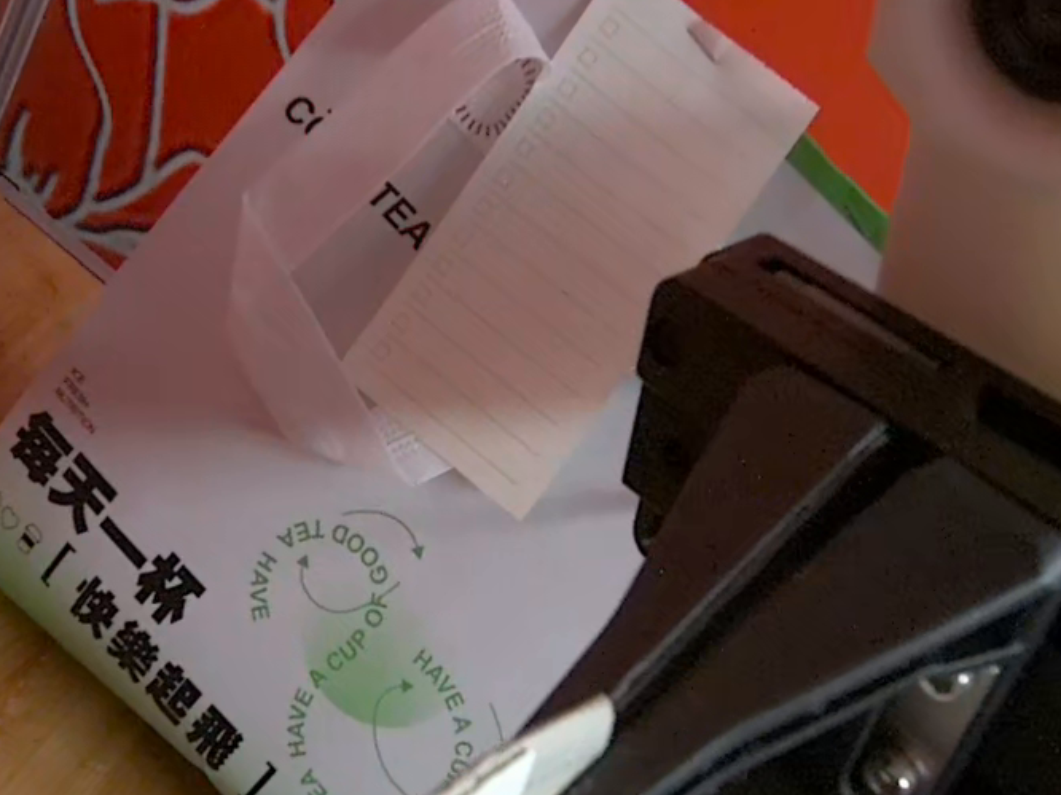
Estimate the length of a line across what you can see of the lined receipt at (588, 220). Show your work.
Real size ≈ 13.8 cm
Endpoints: (431, 445), (719, 34)
Apparent size = √((719 − 431)² + (445 − 34)²) = 502 px
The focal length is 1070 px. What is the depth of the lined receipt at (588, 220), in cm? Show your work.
Depth = focal length × real size / apparent size = 1070 × 13.8 / 502 = 29.4 cm
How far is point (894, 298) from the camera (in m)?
0.167
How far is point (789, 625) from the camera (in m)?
0.132
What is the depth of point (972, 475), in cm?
13.8
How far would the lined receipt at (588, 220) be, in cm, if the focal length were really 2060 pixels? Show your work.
Depth = focal length × real size / apparent size = 2060 × 13.8 / 502 = 56.6 cm
